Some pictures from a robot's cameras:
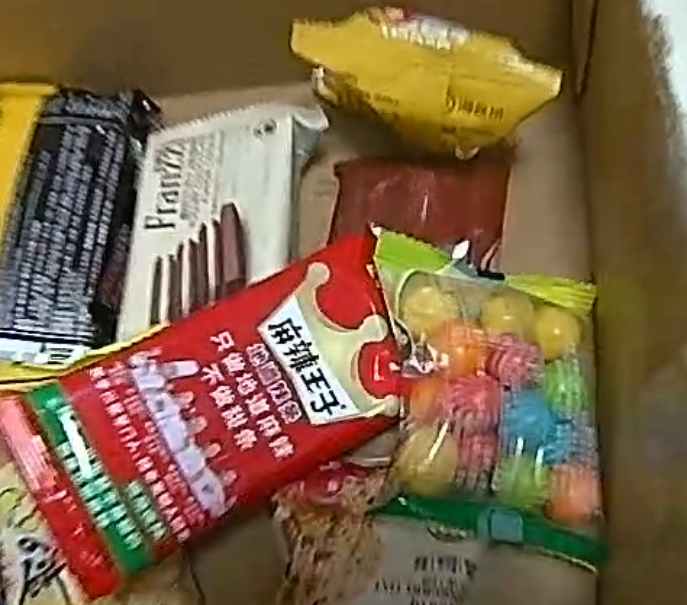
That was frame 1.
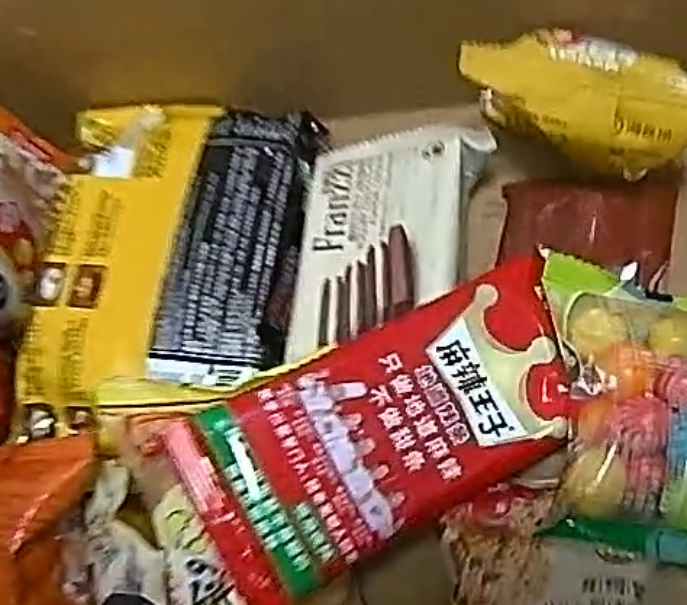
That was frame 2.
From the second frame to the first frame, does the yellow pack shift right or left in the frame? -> Left.
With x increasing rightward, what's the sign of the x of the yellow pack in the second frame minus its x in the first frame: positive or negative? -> Positive.
